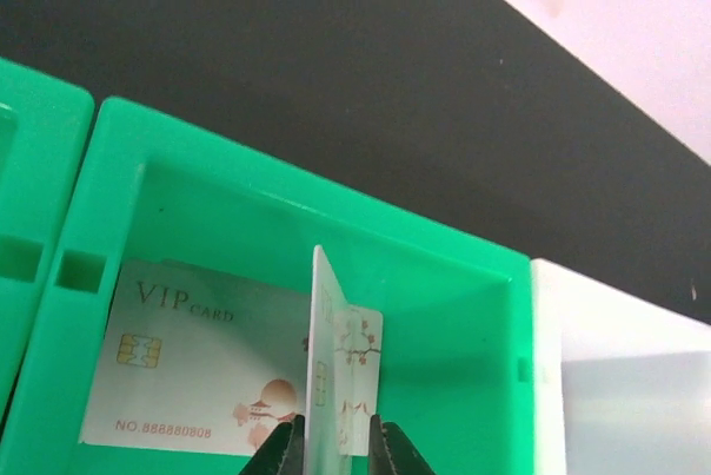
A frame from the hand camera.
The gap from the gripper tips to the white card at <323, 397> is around 1.1 centimeters.
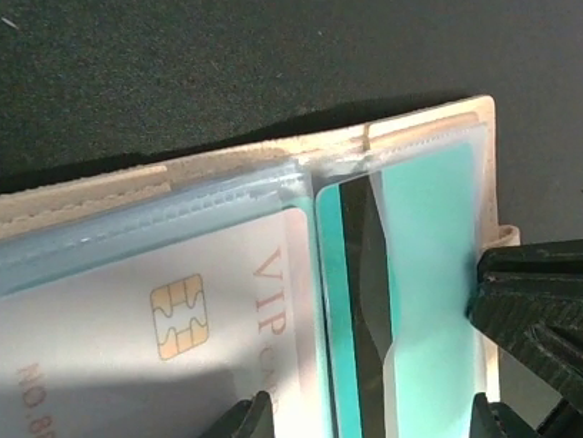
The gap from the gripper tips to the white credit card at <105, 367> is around 4.5 centimeters.
